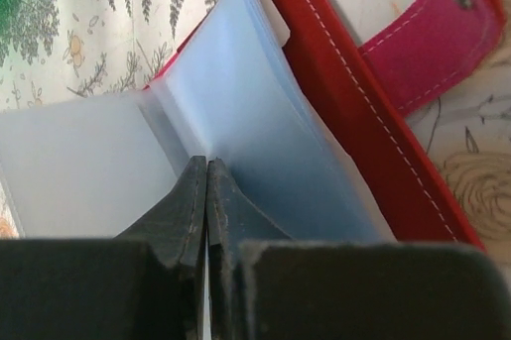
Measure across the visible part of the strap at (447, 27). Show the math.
Actual size ≈ 2.1 cm
Opposite edges: (408, 6), (491, 51)
Size in pixels = √((491 − 408)² + (51 − 6)²) = 94 px
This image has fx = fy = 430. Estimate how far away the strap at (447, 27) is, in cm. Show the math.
Distance from the camera = focal length × actual size / size in pixels = 430 × 2.1 / 94 = 9.6 cm
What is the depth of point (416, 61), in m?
0.103
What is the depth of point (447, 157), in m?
0.102
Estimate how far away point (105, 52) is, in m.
0.203
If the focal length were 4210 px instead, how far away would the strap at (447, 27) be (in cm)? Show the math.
Distance from the camera = focal length × actual size / size in pixels = 4210 × 2.1 / 94 = 94.1 cm
